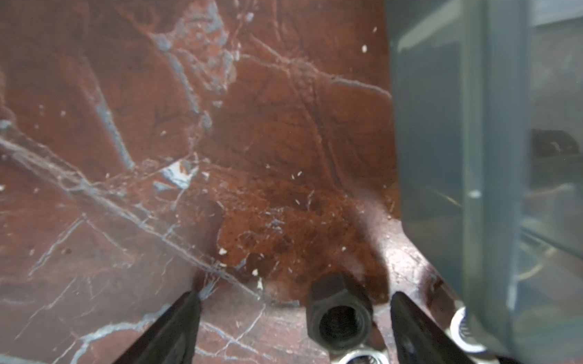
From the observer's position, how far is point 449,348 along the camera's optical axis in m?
0.065

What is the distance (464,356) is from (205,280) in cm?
9.0

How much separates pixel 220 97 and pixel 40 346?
0.420ft

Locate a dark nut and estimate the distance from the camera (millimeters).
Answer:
(340, 317), 91 millimeters

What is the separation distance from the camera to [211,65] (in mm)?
79

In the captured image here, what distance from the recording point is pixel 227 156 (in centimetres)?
8.6

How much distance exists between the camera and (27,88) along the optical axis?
0.080 metres

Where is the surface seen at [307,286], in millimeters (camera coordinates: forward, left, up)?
(100, -7, -41)

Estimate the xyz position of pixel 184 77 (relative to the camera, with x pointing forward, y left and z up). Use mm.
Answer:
(80, 36, 34)

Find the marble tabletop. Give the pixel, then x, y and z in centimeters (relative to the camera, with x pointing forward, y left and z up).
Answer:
(146, 111), at (8.2, 5.1, 2.3)

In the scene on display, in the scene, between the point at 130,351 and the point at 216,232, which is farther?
the point at 216,232

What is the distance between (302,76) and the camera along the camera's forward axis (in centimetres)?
8.0

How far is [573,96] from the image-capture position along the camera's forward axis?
0.263 ft

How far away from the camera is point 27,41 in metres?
0.077

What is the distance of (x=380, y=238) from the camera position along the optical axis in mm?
94

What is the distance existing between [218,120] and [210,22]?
2.9 cm

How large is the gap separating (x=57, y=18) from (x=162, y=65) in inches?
1.35

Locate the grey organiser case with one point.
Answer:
(433, 147)

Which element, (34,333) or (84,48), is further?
(34,333)
